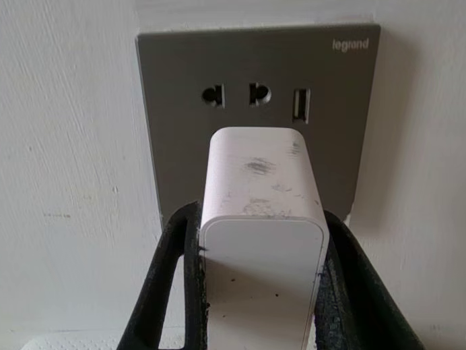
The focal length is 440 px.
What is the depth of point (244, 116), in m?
0.160
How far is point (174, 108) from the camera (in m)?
0.158
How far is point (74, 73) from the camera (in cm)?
16.0
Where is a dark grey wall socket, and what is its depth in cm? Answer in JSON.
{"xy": [275, 77], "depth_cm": 15.2}
